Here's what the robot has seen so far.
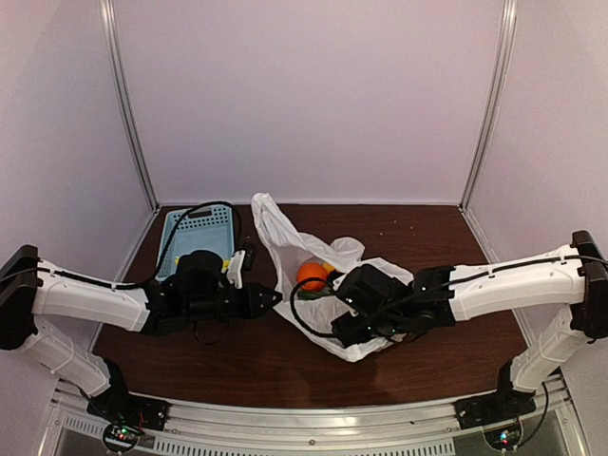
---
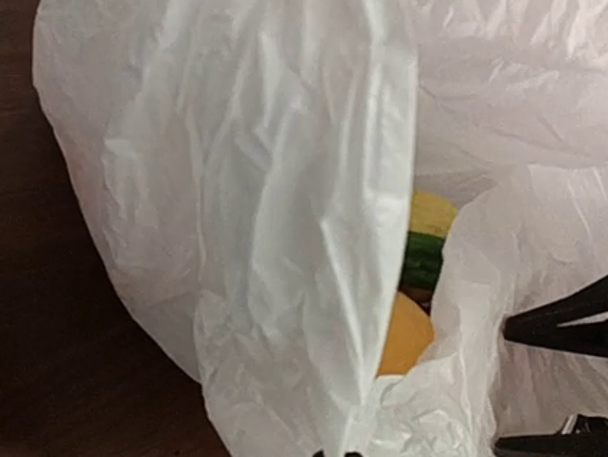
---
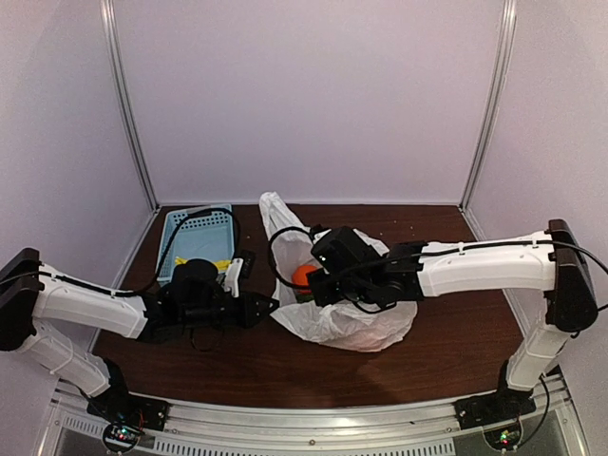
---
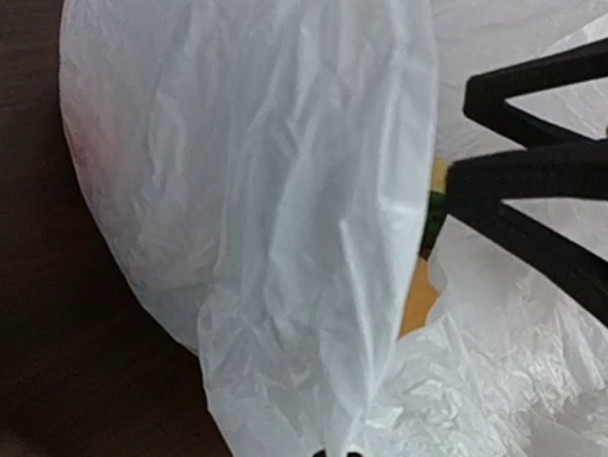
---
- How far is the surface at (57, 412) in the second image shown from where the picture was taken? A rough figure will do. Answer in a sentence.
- It's roughly 7 in from the lens.
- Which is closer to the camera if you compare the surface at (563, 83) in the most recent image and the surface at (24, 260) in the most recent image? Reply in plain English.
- The surface at (563, 83) in the most recent image, by the look of it.
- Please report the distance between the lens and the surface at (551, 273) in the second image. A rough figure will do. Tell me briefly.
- Around 10 in.
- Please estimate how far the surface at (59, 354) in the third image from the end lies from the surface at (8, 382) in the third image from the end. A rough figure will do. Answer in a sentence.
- They're about 1 in apart.
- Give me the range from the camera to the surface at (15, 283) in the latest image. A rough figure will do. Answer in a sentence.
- It's 7 in away.
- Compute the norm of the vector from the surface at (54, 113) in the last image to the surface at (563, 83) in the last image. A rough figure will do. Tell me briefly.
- Looks like 9 in.
